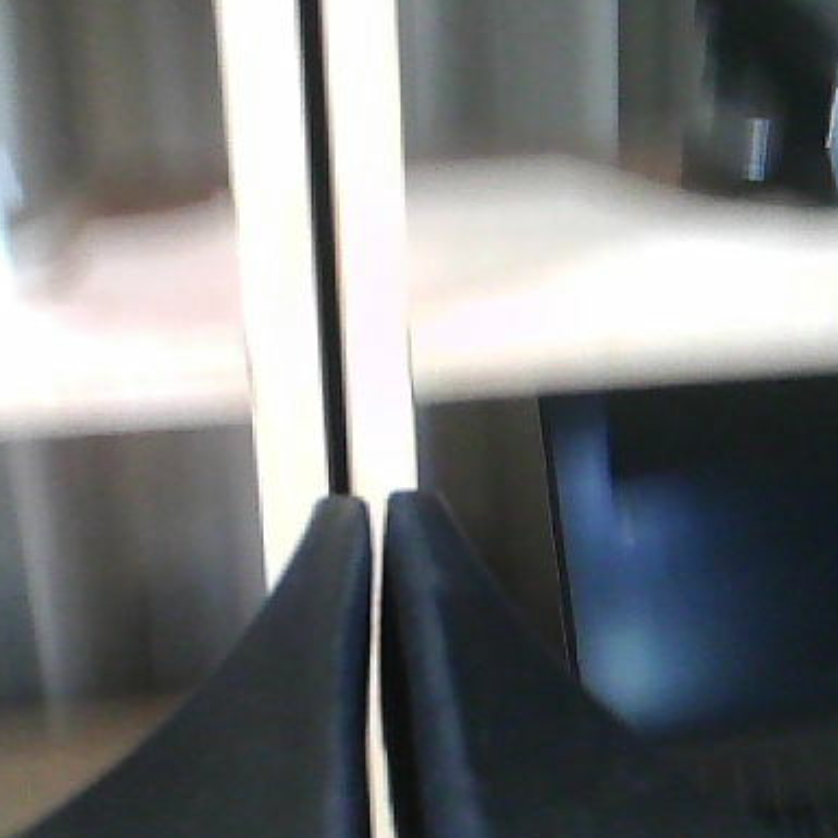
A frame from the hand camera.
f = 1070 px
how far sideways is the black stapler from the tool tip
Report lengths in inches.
Right 6.3 in.
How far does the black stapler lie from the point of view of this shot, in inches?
About 14.6 in.
